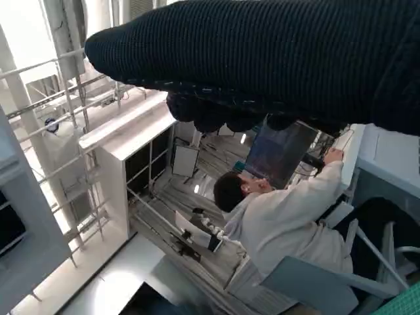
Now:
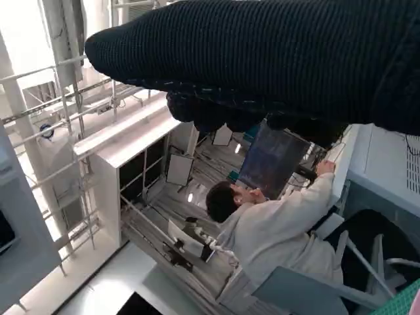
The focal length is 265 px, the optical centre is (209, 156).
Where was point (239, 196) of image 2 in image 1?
[247, 185]
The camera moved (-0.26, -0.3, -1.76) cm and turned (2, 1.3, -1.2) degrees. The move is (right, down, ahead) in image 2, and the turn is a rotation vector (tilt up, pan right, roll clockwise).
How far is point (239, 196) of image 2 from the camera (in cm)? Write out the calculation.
Same point in image 1: (247, 185)
Lens distortion: small
Without the rotation = (247, 185) rotated by (-2, -1.3, 1.2) degrees = (240, 195)
Shift in x = 240 − 239 = 1 px, too small to triangulate
Depth by eye ≈ 118.3 cm
